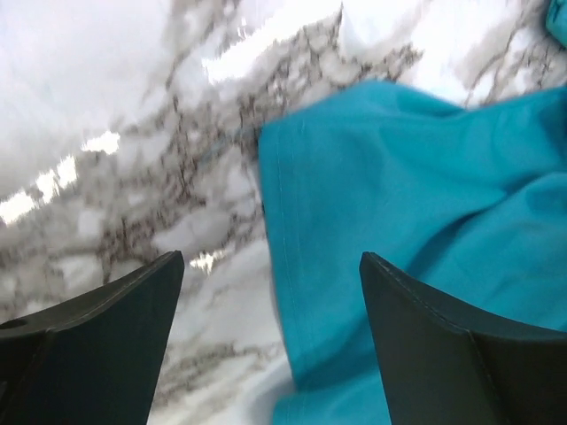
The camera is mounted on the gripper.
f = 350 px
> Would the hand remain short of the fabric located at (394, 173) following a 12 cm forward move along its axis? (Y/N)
N
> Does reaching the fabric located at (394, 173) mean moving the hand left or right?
Right, judging by the image.
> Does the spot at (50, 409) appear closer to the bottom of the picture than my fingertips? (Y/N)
Y.
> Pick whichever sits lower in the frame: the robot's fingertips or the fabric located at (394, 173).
In the frame, the robot's fingertips appear lower than the fabric located at (394, 173).
